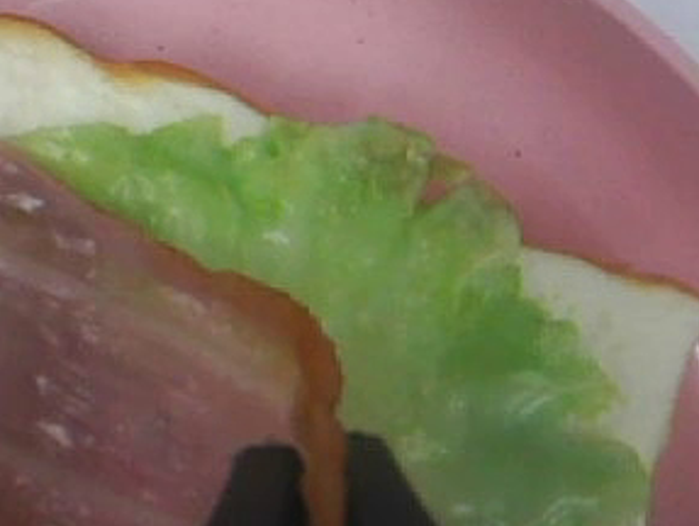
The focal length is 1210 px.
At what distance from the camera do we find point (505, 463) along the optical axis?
174mm

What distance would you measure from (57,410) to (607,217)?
9.4 centimetres

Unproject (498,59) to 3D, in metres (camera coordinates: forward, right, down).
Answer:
(0.197, 0.024, -0.033)

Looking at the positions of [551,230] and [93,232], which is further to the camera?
[551,230]

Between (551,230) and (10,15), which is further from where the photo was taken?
(551,230)

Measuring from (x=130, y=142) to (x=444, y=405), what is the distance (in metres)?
0.058

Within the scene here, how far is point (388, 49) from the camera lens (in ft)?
0.651

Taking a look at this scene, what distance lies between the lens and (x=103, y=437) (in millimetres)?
161

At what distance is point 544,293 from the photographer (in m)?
0.184

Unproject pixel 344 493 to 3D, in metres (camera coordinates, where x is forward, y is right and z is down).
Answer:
(0.105, 0.000, 0.020)

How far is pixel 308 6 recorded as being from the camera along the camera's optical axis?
0.195 meters

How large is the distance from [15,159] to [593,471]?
0.092 metres

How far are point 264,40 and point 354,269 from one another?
45mm

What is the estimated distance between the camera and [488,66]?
0.650ft

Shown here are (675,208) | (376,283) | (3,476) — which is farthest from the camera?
(675,208)

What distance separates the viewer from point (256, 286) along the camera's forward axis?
0.168 meters

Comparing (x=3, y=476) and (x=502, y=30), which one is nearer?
(x=3, y=476)

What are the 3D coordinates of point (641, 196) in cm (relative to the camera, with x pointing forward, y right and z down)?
(19.9, 4.7, -1.1)

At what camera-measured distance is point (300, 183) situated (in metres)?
0.174

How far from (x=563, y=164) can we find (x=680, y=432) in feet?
0.155

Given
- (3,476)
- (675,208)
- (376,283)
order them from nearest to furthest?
(3,476) < (376,283) < (675,208)

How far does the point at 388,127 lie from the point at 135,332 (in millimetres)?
48

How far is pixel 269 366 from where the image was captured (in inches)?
6.32
